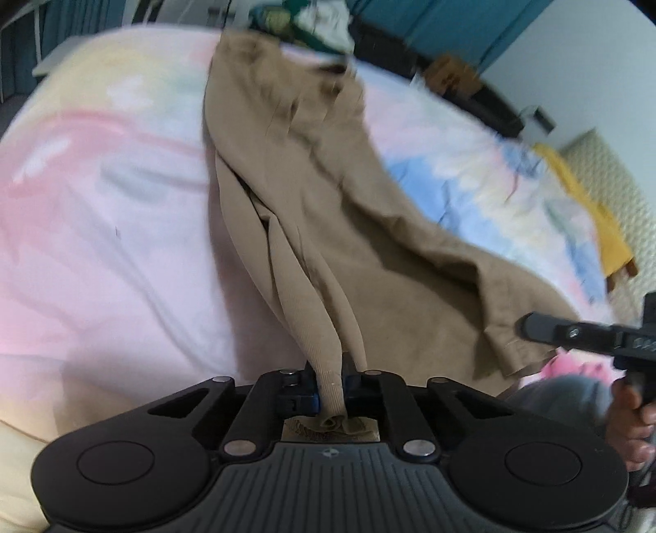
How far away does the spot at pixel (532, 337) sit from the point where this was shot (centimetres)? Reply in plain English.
The range from the camera to the spot at pixel (532, 337) is 18.3 cm.

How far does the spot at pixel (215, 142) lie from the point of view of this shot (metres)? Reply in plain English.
The estimated depth of the spot at pixel (215, 142) from the camera is 0.261 m.

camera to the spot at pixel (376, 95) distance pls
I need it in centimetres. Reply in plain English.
The spot at pixel (376, 95) sits 57.5 cm from the camera.

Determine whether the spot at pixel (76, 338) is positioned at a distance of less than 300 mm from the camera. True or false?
True.

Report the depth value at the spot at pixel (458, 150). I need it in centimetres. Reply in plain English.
Along the camera's viewing axis, the spot at pixel (458, 150) is 66.1 cm out.

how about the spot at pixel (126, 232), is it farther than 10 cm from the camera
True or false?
True.

